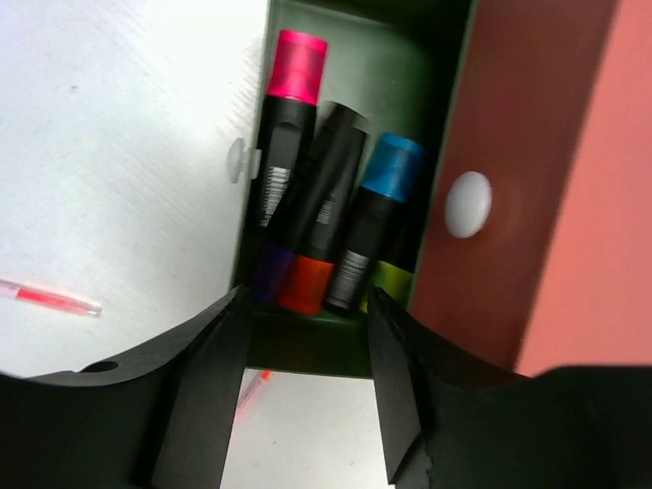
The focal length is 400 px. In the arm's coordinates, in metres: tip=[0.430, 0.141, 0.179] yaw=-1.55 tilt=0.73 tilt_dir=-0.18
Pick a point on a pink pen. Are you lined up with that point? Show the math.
Pink pen: at (10, 289)
Spot straight below the gripper: (293, 261)
Gap right in the picture ≈ -0.192 m
Gap up in the picture ≈ -0.035 m
Picture right, in the arm's axes = (cos(yaw), sin(yaw)) = (cos(-1.55), sin(-1.55)) = (0.021, -1.000)
Picture up, in the arm's axes = (-sin(yaw), cos(yaw)) = (1.000, 0.021)
Move = gap right × picture right + gap up × picture up = -0.192 × (0.021, -1.000) + (-0.035) × (1.000, 0.021) = (-0.039, 0.191) m
Goal = tip + move = (0.430, 0.141) + (-0.039, 0.191) = (0.391, 0.332) m
Distance to move = √((-0.039)² + 0.191²) = 0.195 m
Lined up (within 0.02 m)? 0.195 ≥ 0.02, so no
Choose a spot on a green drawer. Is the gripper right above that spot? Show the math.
Green drawer: at (392, 63)
Spot straight below the gripper: (293, 261)
Gap right in the picture ≈ 0.056 m
Gap up in the picture ≈ 0.106 m
Picture right, in the arm's axes = (cos(yaw), sin(yaw)) = (cos(-1.55), sin(-1.55)) = (0.021, -1.000)
Picture up, in the arm's axes = (-sin(yaw), cos(yaw)) = (1.000, 0.021)
Move = gap right × picture right + gap up × picture up = 0.056 × (0.021, -1.000) + 0.106 × (1.000, 0.021) = (0.107, -0.054) m
Goal = tip + move = (0.430, 0.141) + (0.107, -0.054) = (0.537, 0.087) m
Distance to move = √(0.107² + (-0.054)²) = 0.120 m
Lined up (within 0.02 m)? 0.120 ≥ 0.02, so no
